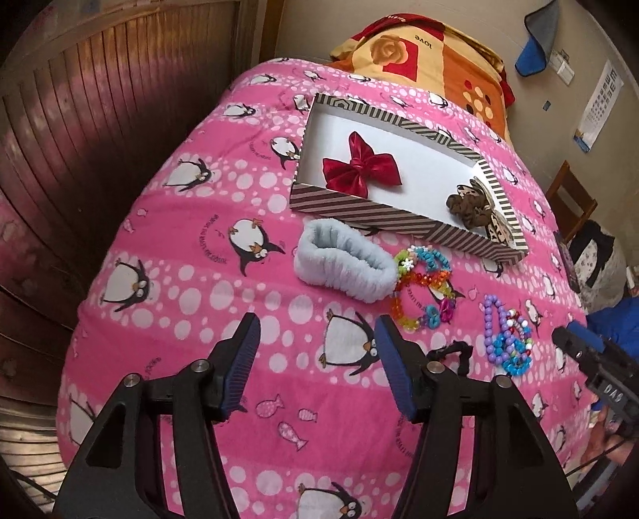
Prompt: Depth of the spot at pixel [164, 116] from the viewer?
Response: I'd estimate 337 mm.

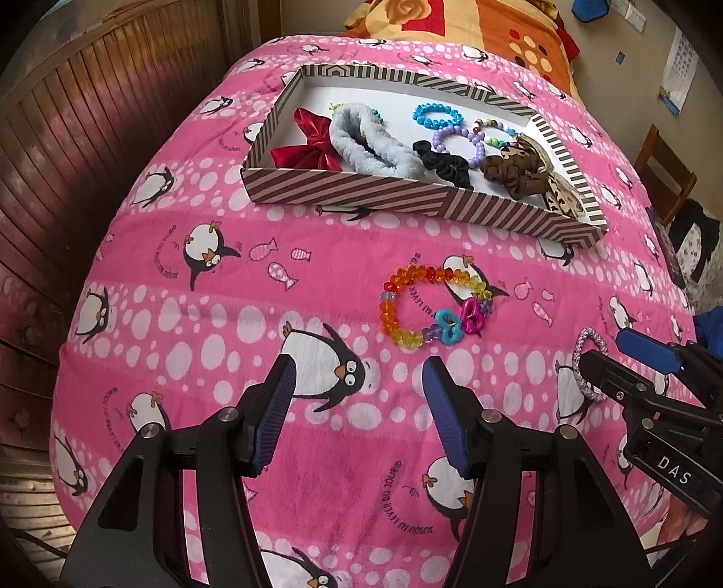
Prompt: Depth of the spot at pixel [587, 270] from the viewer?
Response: I'd estimate 205 mm.

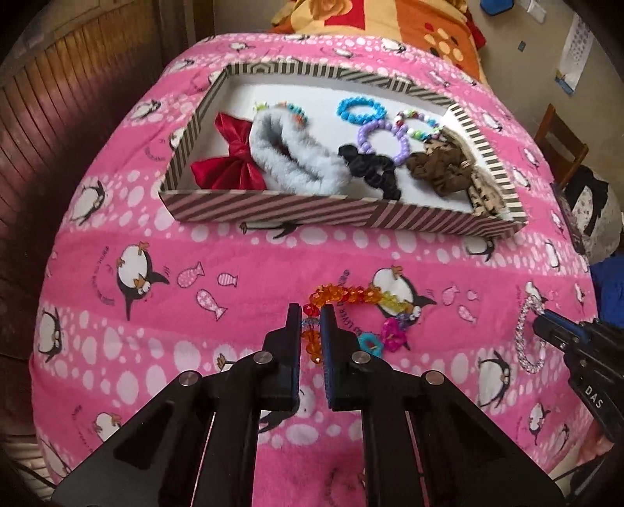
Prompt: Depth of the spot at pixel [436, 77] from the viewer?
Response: I'd estimate 323 mm.

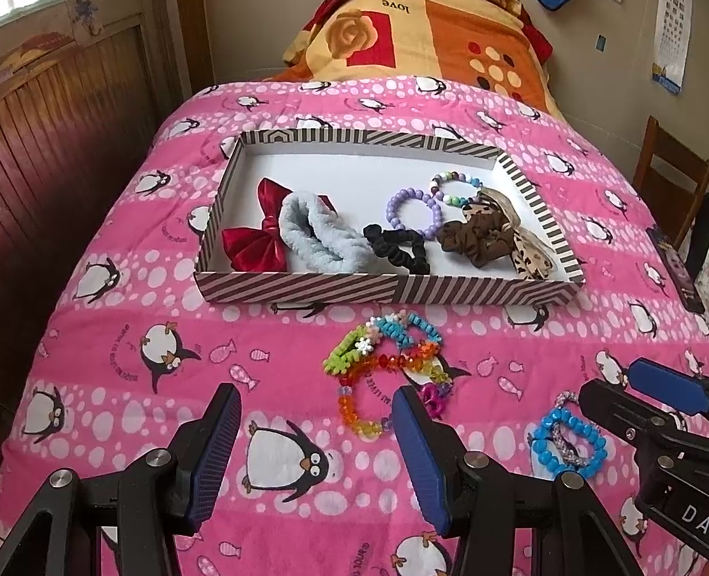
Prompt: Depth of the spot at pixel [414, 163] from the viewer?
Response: I'd estimate 402 mm.

